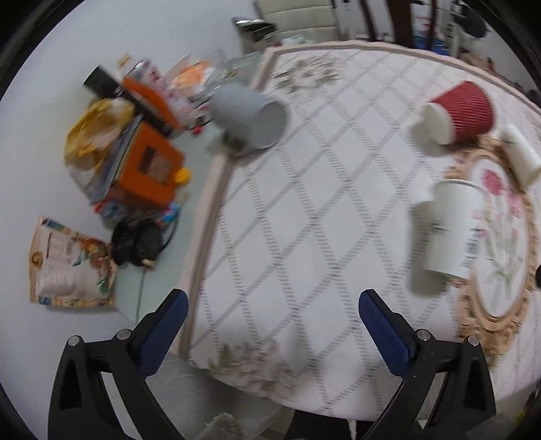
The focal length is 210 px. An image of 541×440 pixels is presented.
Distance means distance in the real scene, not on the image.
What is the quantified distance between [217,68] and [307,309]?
562 mm

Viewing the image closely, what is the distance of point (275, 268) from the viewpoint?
0.239 meters

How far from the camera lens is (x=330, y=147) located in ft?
0.851

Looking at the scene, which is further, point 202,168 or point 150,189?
point 202,168

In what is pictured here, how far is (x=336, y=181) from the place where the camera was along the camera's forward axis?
24.3cm

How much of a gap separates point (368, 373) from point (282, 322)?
11.8 cm

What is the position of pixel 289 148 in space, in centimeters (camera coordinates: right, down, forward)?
(2.5, -11.5, 28.0)

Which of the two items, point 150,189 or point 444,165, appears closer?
point 444,165

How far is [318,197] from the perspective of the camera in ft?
0.805

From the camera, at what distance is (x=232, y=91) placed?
0.809 feet

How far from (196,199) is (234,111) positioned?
5.98 inches

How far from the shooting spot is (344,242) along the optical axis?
0.723ft

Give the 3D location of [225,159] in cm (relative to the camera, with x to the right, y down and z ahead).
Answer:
(-7.4, -11.2, 31.4)

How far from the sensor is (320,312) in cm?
20.7

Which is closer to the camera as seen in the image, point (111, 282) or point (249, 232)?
point (249, 232)

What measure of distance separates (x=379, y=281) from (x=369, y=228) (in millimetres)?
60

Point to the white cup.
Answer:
[451,230]

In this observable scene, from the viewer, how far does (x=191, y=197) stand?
32.4 centimetres
